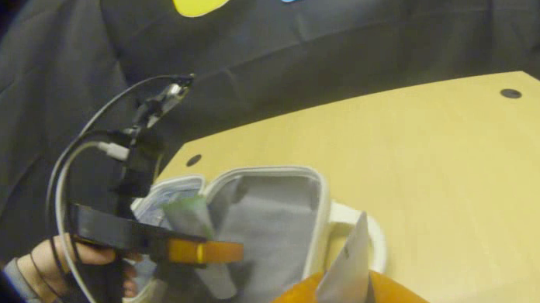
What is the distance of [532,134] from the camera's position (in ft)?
0.85

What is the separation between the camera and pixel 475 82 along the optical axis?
49.6 cm

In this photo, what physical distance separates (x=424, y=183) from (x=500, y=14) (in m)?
0.75

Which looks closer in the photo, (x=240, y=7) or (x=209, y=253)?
(x=209, y=253)

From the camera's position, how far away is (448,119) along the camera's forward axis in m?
0.41

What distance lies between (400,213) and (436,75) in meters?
0.62

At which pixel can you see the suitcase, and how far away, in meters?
(281, 216), 0.360 meters

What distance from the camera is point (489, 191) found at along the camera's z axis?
0.779ft

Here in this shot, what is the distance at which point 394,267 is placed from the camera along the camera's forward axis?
22.6cm

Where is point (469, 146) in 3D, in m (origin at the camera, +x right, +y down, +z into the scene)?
(0.333, -0.013, 0.322)

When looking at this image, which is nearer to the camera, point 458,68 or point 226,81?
point 458,68

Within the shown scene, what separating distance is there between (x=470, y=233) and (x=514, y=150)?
0.689 ft

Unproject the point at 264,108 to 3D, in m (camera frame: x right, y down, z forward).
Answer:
(-0.023, -0.175, 0.889)

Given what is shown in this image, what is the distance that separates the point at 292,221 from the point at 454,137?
33.1cm

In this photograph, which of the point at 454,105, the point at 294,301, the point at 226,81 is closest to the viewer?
the point at 294,301

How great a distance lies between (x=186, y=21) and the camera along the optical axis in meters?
0.79

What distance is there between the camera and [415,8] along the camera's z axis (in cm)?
53.7

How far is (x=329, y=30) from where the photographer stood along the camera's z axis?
0.67 m
